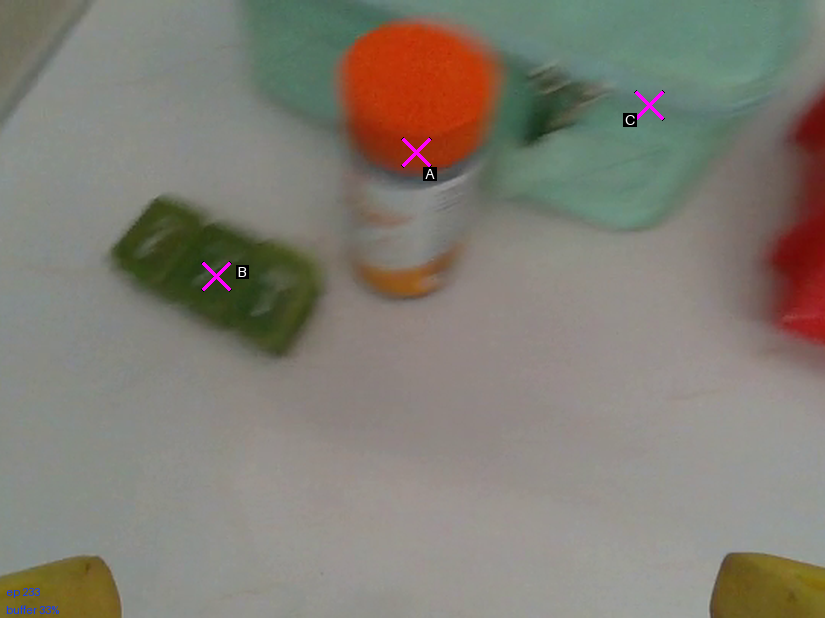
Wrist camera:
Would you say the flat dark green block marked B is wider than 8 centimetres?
No
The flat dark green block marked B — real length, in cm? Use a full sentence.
The estimate for the length of the flat dark green block marked B is 9.2 centimetres.
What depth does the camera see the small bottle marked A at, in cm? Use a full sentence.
The z-distance from the camera to the small bottle marked A is 19.5 centimetres.
